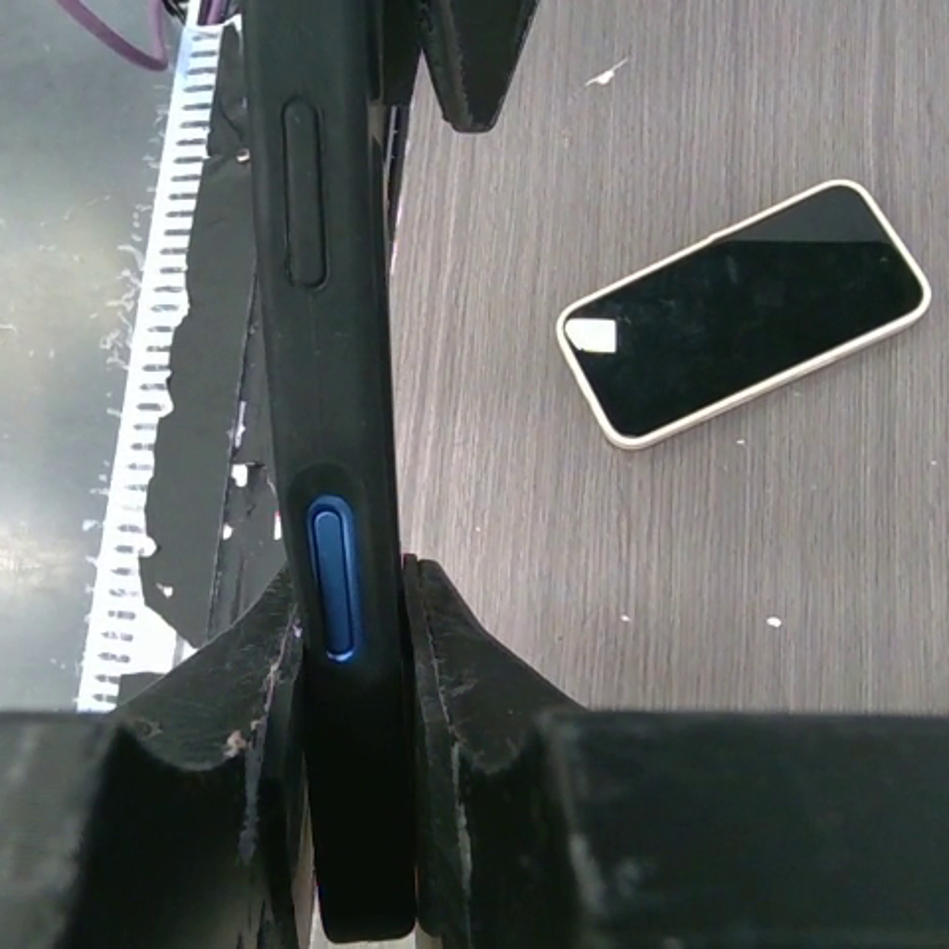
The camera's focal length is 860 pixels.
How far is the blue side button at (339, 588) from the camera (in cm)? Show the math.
True size ≈ 1.9 cm
Opposite edges: (326, 497), (350, 657)
Size in the image = √((350 - 326)² + (657 - 497)²) = 162 px
Depth = focal length · true size / size in the image = 860 · 1.9 / 162 = 10.1 cm
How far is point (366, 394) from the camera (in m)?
0.09
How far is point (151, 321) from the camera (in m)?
0.47
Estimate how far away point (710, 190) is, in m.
0.41
